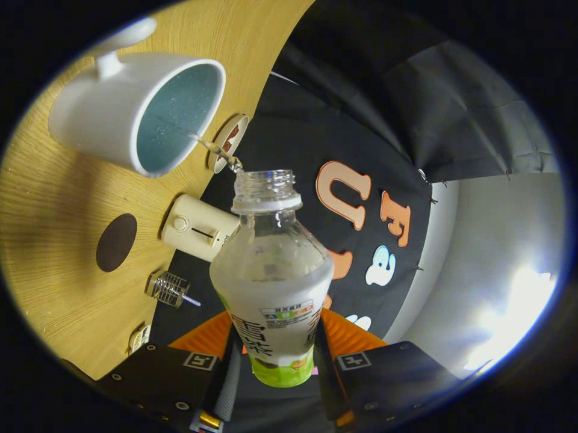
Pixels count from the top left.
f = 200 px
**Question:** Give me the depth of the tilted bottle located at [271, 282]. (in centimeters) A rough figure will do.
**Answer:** 7 centimetres

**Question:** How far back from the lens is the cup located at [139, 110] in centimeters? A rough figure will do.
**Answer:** 4 centimetres

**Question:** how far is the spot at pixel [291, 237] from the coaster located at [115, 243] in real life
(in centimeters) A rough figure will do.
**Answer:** 25 centimetres

